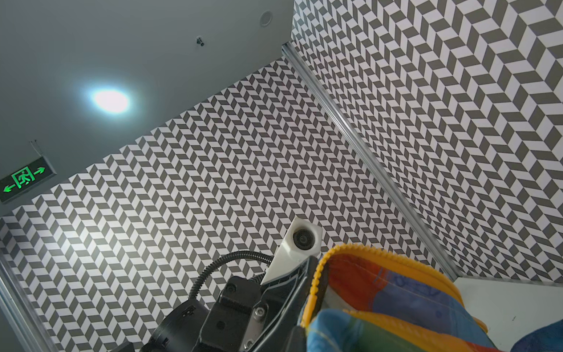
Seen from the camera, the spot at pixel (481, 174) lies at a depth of 51.0 centimetres.
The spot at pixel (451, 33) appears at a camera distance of 42.5 centimetres.
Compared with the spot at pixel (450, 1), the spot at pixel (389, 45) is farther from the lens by 14.2 centimetres.
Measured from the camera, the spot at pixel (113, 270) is 67.5 centimetres away.
